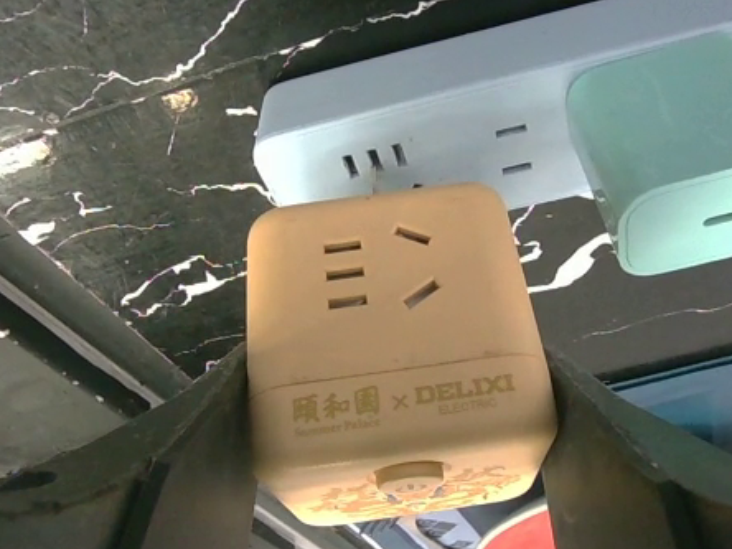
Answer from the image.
From the camera, how far is the spot at pixel x=574, y=355?
=> approx. 29.3 cm
farther from camera: the spot at pixel x=70, y=190 or the spot at pixel x=243, y=503?
=> the spot at pixel x=70, y=190
Would you say the spot at pixel x=328, y=58 or the spot at pixel x=558, y=490 is farther from the camera?
=> the spot at pixel x=328, y=58
Tell me how far into the scene the spot at pixel x=68, y=88 sits, measured from the camera.
=> approx. 17.8 cm
How far is the spot at pixel x=60, y=182 from where the picture was taken?
=> approx. 20.3 cm
Kindly provide the distance between the spot at pixel x=558, y=490 and the spot at pixel x=60, y=182.
=> approx. 17.1 cm
